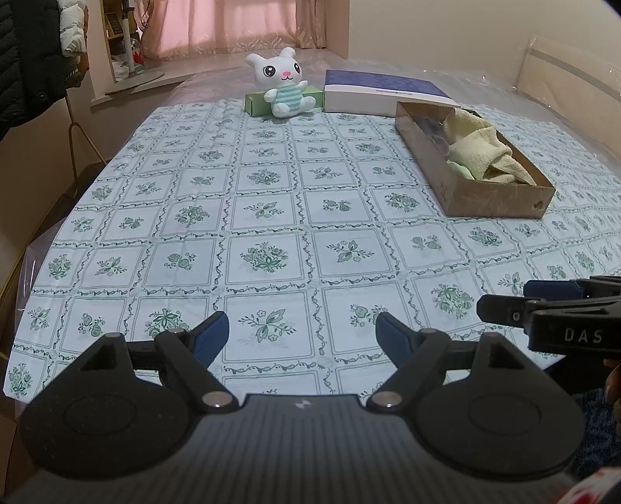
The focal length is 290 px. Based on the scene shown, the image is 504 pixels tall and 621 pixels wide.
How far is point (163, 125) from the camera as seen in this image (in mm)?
627

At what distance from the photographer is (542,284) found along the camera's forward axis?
0.175 metres

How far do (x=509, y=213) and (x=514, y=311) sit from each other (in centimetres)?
32.5

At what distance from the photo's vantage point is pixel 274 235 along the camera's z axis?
355mm

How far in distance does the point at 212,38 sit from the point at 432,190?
2.109 meters

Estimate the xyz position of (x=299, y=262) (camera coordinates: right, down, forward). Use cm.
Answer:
(-0.4, 1.8, 32.4)

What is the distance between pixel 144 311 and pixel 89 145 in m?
1.653

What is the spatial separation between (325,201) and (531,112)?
125.2 centimetres

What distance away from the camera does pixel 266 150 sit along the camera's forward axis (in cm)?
51.9

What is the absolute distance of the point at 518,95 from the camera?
114.7 cm

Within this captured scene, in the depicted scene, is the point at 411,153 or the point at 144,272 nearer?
the point at 144,272

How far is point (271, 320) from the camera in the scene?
0.903ft

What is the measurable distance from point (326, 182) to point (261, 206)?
11.1cm

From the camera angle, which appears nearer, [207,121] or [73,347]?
[73,347]

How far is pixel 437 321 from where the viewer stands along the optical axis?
269mm

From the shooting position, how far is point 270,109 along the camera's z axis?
649mm

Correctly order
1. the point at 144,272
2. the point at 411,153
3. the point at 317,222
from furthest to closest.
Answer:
the point at 411,153 → the point at 317,222 → the point at 144,272

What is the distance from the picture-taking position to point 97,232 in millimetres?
357

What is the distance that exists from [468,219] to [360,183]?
179mm

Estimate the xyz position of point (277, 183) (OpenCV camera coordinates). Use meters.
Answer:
(-0.039, -0.096, 0.438)

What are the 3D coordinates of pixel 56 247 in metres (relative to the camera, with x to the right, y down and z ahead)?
(-0.381, 0.002, 0.327)

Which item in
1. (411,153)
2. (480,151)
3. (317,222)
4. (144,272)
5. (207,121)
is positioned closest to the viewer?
(144,272)

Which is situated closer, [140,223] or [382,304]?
[382,304]
